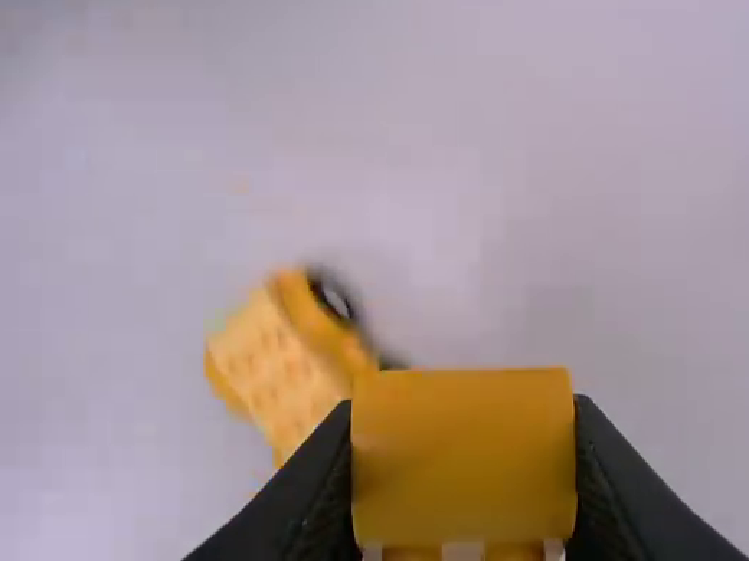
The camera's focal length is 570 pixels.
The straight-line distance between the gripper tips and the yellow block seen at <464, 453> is 17 millimetres.
